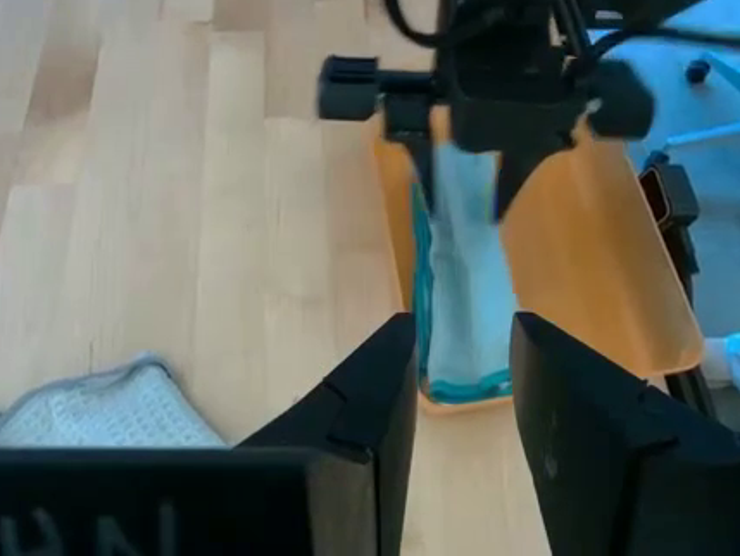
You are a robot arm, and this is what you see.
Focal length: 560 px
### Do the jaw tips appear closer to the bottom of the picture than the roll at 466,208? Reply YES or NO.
YES

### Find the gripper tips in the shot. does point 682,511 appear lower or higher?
lower

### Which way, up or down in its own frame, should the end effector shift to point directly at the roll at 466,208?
down

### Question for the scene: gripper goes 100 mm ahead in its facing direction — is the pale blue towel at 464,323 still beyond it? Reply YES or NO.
YES

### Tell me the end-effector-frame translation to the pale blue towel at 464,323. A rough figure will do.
28 mm right, 117 mm down and 238 mm forward

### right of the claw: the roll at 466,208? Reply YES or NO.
YES

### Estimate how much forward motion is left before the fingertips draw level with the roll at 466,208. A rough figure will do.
298 mm

